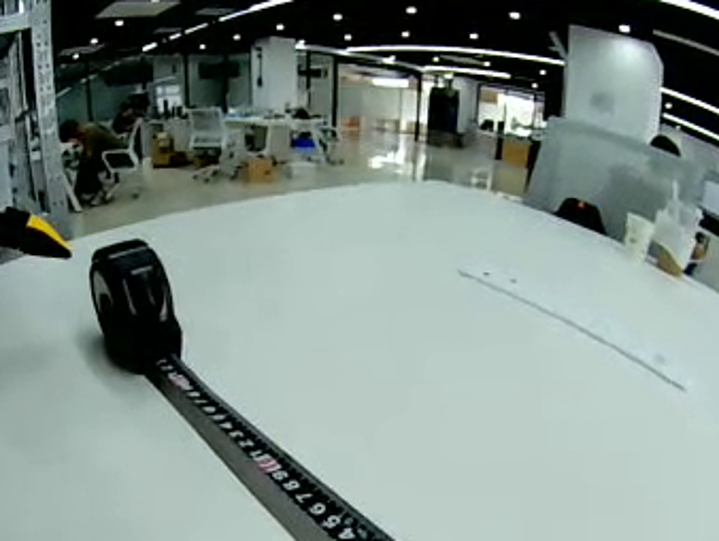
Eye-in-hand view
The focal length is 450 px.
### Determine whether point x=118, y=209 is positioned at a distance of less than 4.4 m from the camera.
yes

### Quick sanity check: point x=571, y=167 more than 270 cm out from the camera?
no

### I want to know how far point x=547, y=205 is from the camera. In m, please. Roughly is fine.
1.15 m

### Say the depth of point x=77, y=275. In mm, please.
445 mm

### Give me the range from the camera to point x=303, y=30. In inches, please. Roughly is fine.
210 in

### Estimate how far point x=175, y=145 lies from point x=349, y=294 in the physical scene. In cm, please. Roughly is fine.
485 cm

